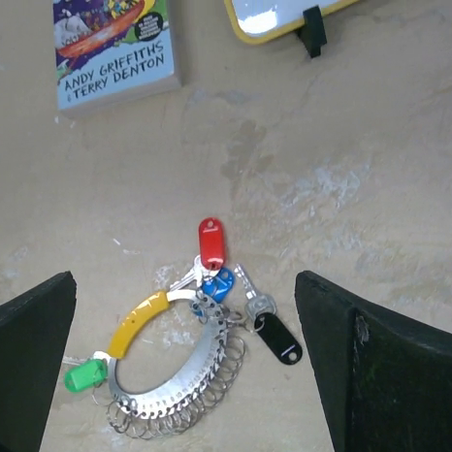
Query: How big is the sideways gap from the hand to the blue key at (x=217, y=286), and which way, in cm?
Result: Right 3.5 centimeters
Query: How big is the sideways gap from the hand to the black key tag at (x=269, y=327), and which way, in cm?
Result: Right 7.6 centimeters
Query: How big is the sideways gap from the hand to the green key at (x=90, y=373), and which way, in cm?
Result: Left 8.3 centimeters
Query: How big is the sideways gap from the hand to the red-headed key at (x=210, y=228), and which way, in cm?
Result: Right 2.9 centimeters
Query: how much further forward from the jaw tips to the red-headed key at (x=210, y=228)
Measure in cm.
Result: 14.1 centimeters
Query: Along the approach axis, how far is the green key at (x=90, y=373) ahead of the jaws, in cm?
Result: 4.3 centimeters
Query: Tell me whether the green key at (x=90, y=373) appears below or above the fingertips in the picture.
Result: Below
